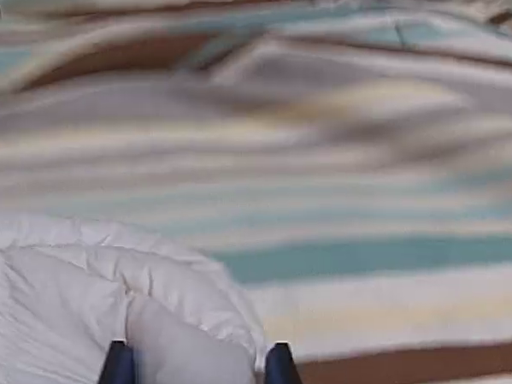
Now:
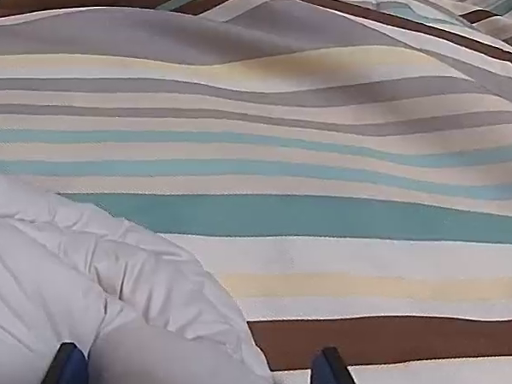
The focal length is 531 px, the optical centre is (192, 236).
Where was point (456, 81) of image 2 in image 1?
[457, 108]
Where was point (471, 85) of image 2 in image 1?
[473, 108]
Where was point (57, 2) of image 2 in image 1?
[86, 76]
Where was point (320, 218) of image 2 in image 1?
[326, 262]
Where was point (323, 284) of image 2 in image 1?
[328, 324]
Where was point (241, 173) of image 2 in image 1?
[254, 227]
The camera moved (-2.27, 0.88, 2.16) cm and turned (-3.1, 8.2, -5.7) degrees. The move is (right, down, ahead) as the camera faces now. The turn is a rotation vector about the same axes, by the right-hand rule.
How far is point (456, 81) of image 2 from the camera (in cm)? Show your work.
In image 1: (457, 108)
Lens distortion: too large to triangulate
Depth ≈ 21.6 cm
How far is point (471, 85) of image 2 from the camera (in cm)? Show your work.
In image 1: (473, 108)
Lens distortion: too large to triangulate
Depth ≈ 21.7 cm
